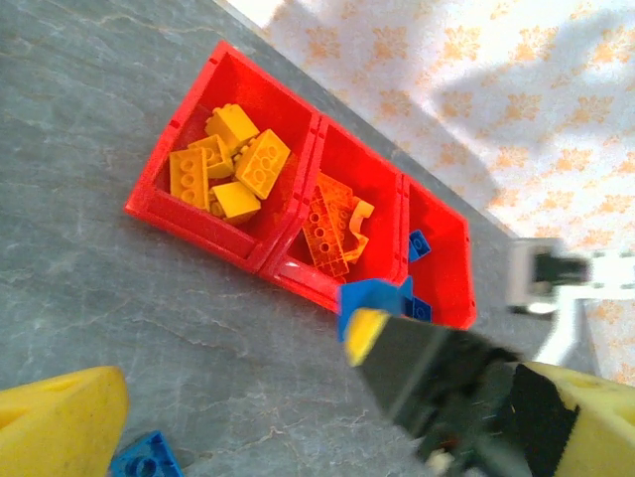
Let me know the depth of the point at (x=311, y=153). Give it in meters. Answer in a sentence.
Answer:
From the viewpoint of this photo, the point at (x=311, y=153) is 0.374 meters away.
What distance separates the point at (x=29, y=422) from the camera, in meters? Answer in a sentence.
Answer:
In camera coordinates, the point at (x=29, y=422) has a depth of 0.066 meters.
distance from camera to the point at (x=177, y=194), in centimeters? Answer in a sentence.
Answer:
In this image, the depth of the point at (x=177, y=194) is roughly 34.8 centimeters.
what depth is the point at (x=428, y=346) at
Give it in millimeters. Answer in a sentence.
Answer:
The distance between the lens and the point at (x=428, y=346) is 196 millimeters.
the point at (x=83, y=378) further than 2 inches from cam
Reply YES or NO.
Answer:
YES
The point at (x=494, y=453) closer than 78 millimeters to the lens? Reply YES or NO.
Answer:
NO
